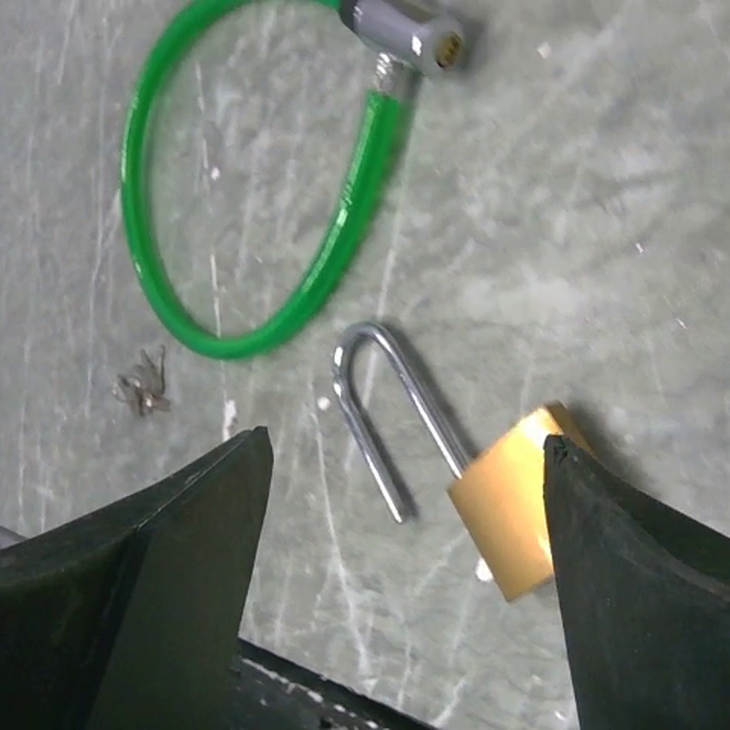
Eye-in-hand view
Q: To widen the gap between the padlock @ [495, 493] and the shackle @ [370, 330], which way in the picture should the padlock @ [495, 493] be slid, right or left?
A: right
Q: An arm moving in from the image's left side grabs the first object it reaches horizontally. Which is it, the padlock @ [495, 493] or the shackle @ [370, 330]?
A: the shackle
